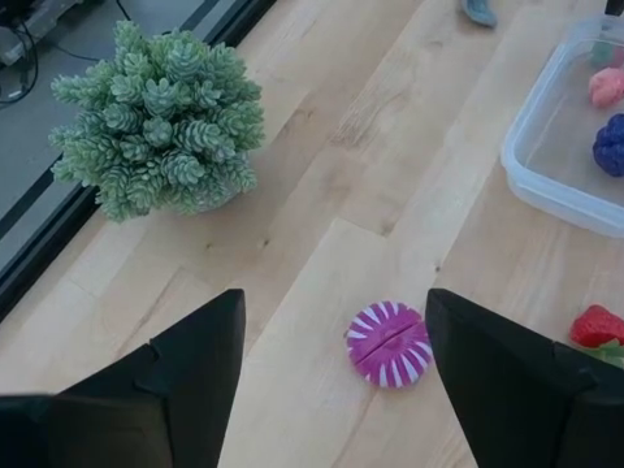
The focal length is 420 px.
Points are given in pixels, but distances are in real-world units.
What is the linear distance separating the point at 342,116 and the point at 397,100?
2.08 inches

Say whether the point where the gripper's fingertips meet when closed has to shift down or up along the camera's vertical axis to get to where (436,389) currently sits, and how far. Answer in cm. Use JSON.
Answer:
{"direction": "down", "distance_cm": 8.4}

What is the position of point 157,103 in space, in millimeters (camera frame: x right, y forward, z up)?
(-95, 257, 81)

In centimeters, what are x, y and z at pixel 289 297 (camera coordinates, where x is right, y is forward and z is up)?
(-1.8, 32.4, -4.9)

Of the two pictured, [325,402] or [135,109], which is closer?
[135,109]

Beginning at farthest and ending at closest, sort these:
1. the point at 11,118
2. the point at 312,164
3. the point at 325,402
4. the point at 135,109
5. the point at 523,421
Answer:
the point at 11,118
the point at 312,164
the point at 325,402
the point at 135,109
the point at 523,421

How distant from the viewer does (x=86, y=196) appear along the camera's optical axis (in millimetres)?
379

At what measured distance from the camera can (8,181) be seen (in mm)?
1703

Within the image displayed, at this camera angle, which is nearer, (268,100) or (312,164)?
(312,164)

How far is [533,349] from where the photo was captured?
0.237ft

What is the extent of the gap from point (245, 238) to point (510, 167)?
0.703ft

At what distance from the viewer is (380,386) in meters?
0.287

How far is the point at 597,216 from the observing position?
0.300m

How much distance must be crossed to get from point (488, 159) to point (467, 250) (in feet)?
0.284

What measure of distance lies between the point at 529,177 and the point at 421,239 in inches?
3.50

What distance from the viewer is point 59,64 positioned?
6.501 feet

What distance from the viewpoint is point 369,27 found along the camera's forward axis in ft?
1.460

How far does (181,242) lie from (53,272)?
0.120 meters

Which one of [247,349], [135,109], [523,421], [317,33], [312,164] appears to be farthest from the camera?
[317,33]

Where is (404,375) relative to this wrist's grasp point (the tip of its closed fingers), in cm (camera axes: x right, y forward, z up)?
(5.0, 15.0, -6.7)

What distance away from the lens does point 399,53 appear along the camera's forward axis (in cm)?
42.3

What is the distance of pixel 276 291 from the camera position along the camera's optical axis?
328mm

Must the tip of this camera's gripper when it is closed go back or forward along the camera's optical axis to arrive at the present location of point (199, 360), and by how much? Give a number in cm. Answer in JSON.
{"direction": "back", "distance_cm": 4.0}

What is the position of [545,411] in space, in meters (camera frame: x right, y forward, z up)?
(0.035, 0.064, -0.027)

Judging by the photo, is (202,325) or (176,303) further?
(176,303)

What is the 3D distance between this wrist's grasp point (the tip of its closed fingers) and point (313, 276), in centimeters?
22.0

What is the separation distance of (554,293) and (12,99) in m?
2.364
